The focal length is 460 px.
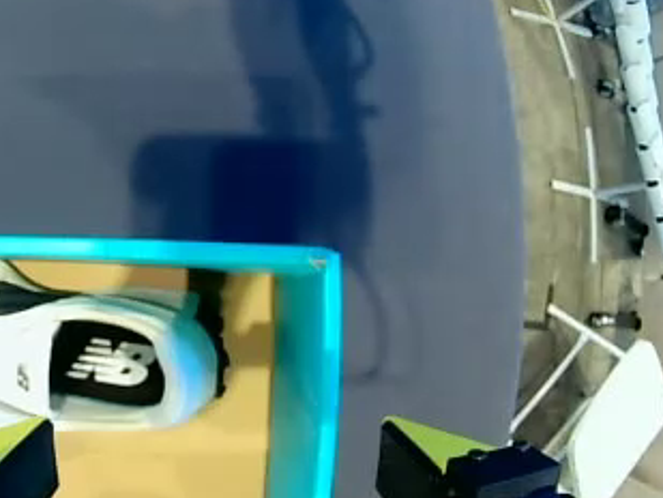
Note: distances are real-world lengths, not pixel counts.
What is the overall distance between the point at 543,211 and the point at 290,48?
126.4 cm

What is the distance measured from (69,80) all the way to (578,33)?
185.1cm

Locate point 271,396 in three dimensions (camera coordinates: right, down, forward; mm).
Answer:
(-43, 113, 335)

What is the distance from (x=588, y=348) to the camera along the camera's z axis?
1419mm

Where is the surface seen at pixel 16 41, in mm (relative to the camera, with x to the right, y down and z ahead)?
(-259, -184, 290)

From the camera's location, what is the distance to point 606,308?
1474 millimetres

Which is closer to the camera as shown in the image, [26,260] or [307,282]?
[307,282]

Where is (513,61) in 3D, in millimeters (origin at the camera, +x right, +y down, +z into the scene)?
(657, -623, 1381)

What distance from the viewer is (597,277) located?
1459mm

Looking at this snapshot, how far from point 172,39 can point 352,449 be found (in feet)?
1.222

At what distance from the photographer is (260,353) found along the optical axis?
33.4 centimetres

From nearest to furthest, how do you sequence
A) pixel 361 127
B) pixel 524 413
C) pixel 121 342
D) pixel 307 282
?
pixel 307 282 < pixel 121 342 < pixel 361 127 < pixel 524 413

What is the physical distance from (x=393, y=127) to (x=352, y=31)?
0.095m

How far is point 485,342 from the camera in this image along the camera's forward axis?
39.6 cm

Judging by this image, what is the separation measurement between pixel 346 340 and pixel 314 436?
5.70 inches

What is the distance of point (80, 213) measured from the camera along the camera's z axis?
0.304 meters

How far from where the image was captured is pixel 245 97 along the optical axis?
0.343 metres

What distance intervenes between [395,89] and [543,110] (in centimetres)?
128.3

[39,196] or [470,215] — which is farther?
[470,215]

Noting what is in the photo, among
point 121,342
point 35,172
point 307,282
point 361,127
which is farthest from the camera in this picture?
point 361,127

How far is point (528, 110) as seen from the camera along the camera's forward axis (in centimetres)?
138.4

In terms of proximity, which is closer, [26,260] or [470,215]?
[26,260]

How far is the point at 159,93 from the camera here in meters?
0.324
